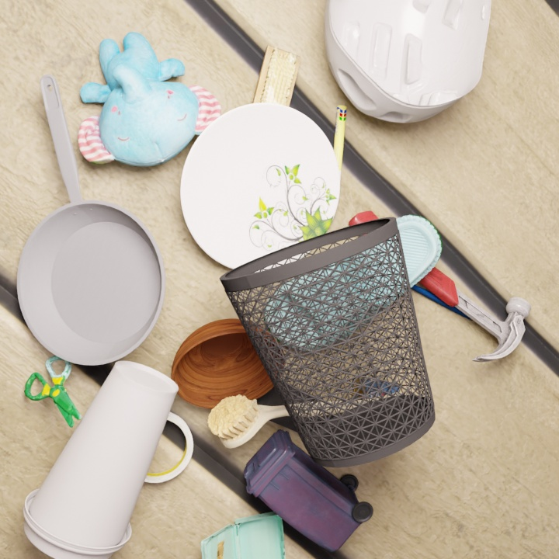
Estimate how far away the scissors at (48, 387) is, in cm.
87.5
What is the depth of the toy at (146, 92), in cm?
89.9
